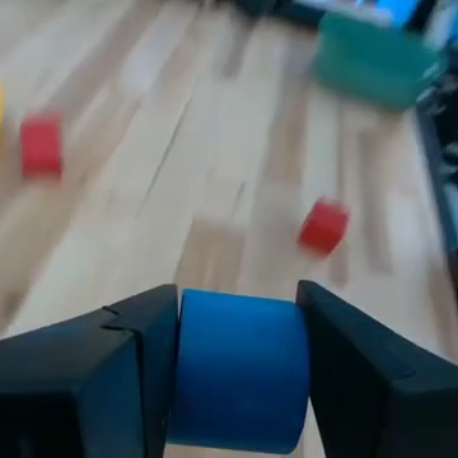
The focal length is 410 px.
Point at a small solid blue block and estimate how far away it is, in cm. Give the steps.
Pixel: (241, 374)
Edge pixels: (177, 366), (308, 379)
Size in pixels = √((308 − 177)² + (379 − 366)²) = 132 px
Real size ≈ 2.8 cm
Depth = focal length × real size ÷ size in pixels = 410 × 2.8 ÷ 132 = 8.7 cm
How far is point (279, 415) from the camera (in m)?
0.09
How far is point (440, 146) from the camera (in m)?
0.70
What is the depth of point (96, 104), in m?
0.41
